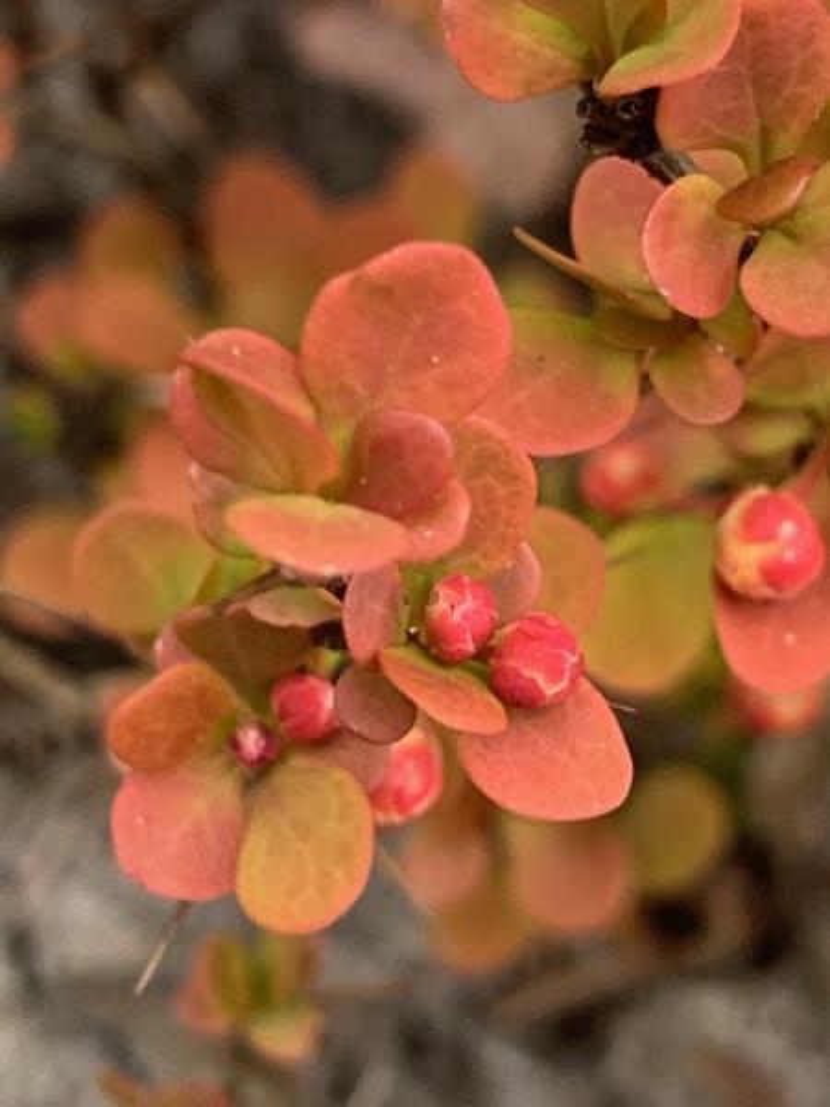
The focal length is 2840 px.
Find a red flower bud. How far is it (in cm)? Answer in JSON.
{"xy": [768, 545], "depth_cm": 22.4}
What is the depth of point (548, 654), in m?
0.197
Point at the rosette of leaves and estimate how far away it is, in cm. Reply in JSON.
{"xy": [264, 598], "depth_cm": 20.1}
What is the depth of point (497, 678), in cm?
19.8
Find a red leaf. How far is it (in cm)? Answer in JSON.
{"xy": [406, 334], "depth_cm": 19.6}
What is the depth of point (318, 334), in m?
0.198
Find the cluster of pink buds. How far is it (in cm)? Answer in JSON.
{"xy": [506, 650], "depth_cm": 19.8}
